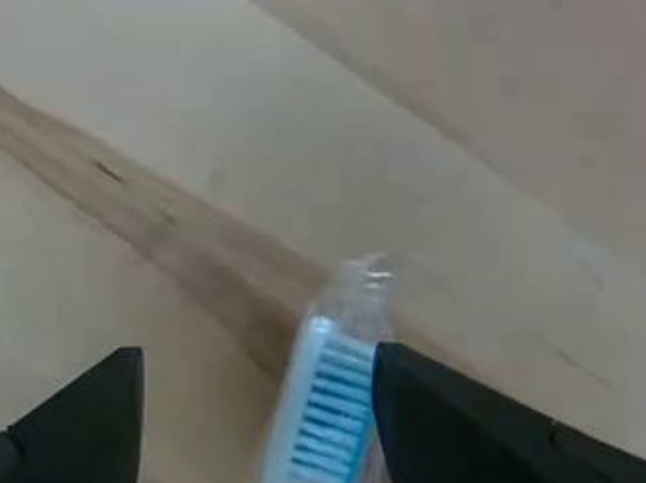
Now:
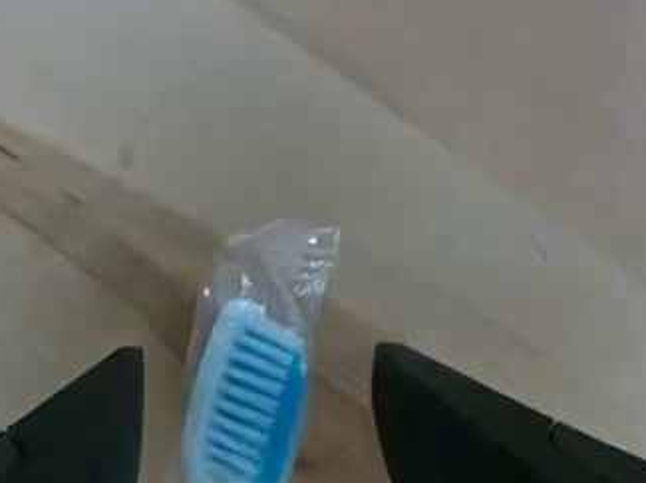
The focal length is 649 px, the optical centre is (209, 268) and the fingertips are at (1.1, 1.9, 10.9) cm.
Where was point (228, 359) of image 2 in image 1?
[315, 370]
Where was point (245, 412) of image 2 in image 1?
[331, 417]
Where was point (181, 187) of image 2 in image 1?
[266, 211]
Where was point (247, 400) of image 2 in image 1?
[333, 406]
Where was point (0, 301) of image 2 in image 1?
[97, 305]
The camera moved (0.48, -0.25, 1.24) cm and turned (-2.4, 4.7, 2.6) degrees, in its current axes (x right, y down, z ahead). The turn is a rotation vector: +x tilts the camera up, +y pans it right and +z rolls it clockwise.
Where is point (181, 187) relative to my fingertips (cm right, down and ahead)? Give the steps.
Same point in image 1: (266, 211)
Lens distortion: small
Corrected for the turn = (266, 211) rotated by (2.4, -4.7, -2.6) degrees = (210, 182)
Disparity in x = 210 - 181 = 29 px
Pixels from centre = 210 - 209 = 1 px
Depth = (focal length * move right - pixels from centre * move ahead) / disparity = (649 * 0.48 - 1 * 1.24) / 29 = (311.52 - 1.24) / 29 = 310.28 / 29 = 10.7 cm
Right of the camera = (x - centre x) * depth / focal length = (181 - 209) * 10.7 / 649 = -0.5 cm
Down from the camera = (y - centre y) * depth / focal length = (187 - 268) * 10.7 / 649 = -1.3 cm
Offset = (right, down, depth) - fingertips = (-0.5, -1.3, 10.7) - (1.1, 1.9, 10.9) = (-1.6, -3.2, -0.2) cm
Between the fingers? no
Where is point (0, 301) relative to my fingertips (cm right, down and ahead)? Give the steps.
Same point in image 1: (97, 305)
Lens distortion: small
Corrected for the turn = (97, 305) rotated by (2.4, -4.7, -2.6) degrees = (43, 285)
Disparity in x = 43 - 0 = 43 px
Pixels from centre = 43 - 209 = -166 px
Depth = (focal length * move right - pixels from centre * move ahead) / disparity = (649 * 0.48 - (-166) * 1.24) / 43 = (311.52 - (-205.84)) / 43 = 517.36 / 43 = 12.0 cm
Right of the camera = (x - centre x) * depth / focal length = (0 - 209) * 12.0 / 649 = -3.9 cm
Down from the camera = (y - centre y) * depth / focal length = (301 - 268) * 12.0 / 649 = 0.6 cm
Offset = (right, down, depth) - fingertips = (-3.9, 0.6, 12.0) - (1.1, 1.9, 10.9) = (-5.0, -1.3, 1.1) cm
Between the fingers? maybe
